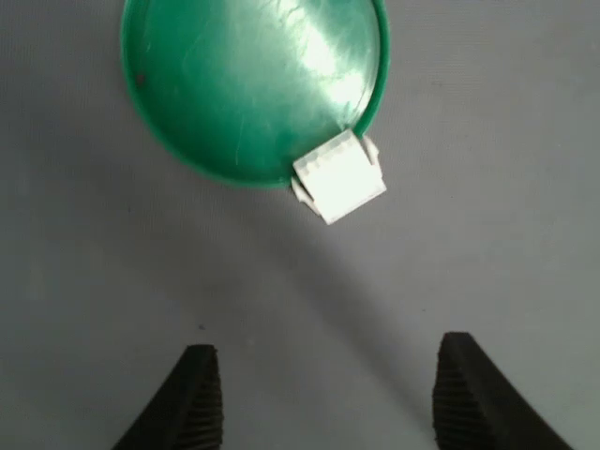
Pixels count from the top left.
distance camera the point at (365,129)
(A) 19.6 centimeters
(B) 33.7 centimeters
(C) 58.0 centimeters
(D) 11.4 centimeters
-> (A) 19.6 centimeters
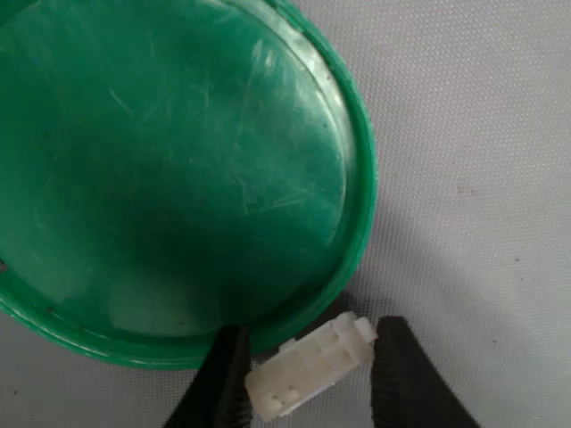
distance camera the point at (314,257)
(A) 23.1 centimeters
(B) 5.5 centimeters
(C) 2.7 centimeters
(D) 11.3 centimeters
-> (D) 11.3 centimeters
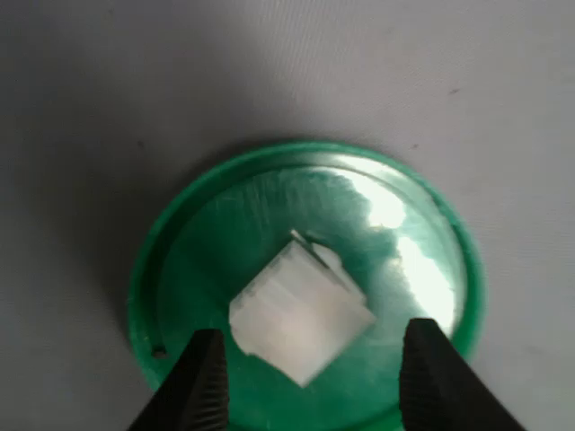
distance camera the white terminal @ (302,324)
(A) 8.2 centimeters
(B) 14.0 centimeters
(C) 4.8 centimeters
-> (B) 14.0 centimeters
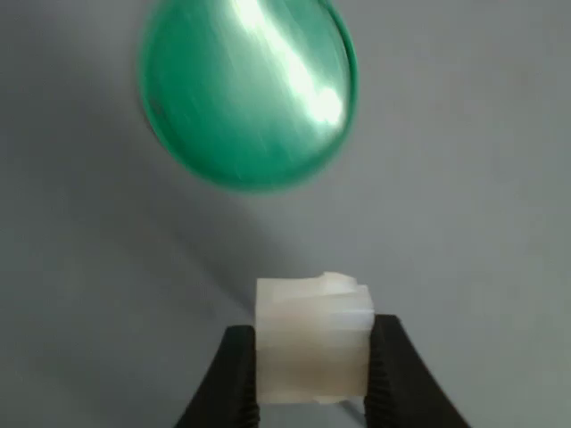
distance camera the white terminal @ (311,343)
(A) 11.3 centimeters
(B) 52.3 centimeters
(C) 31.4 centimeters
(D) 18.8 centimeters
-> (A) 11.3 centimeters
